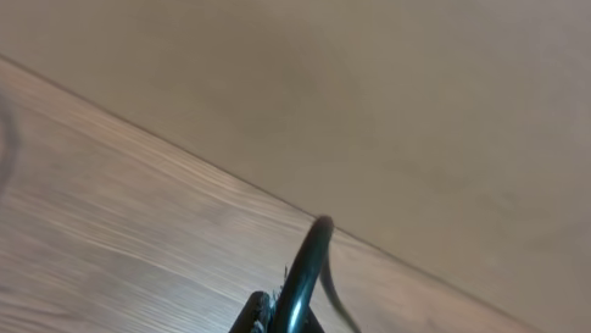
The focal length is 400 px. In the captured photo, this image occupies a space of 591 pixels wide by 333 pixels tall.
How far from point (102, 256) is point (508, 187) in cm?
48.0

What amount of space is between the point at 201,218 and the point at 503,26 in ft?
1.349

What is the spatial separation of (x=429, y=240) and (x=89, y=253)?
45.5 centimetres

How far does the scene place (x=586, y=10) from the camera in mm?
293

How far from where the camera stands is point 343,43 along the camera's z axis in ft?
1.208

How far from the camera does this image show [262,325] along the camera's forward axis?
0.244 ft

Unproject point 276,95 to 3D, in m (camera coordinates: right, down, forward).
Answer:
(-0.022, -0.079, 0.443)

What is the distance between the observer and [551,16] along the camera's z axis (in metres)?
0.302

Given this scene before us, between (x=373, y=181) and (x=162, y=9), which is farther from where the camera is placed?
(x=373, y=181)

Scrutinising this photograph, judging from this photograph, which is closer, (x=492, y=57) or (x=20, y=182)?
(x=492, y=57)

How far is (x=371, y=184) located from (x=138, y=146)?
12.75 inches

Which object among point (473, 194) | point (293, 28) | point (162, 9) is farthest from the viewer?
point (473, 194)

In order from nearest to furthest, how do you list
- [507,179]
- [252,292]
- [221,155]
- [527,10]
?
[527,10] < [507,179] < [252,292] < [221,155]

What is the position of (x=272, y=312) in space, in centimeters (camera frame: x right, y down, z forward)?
(-0.5, 3.2, 8.7)

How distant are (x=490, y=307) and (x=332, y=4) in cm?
58.9

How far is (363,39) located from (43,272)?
1.399 ft

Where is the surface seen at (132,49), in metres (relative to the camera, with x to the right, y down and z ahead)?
(-0.187, -0.134, 0.449)

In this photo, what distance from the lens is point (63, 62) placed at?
0.503m

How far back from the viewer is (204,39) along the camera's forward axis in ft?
1.349

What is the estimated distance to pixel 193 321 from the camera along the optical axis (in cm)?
47.7

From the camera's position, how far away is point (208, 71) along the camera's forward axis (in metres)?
0.443

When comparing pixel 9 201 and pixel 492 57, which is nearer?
pixel 492 57

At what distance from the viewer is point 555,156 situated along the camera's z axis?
1.307 feet
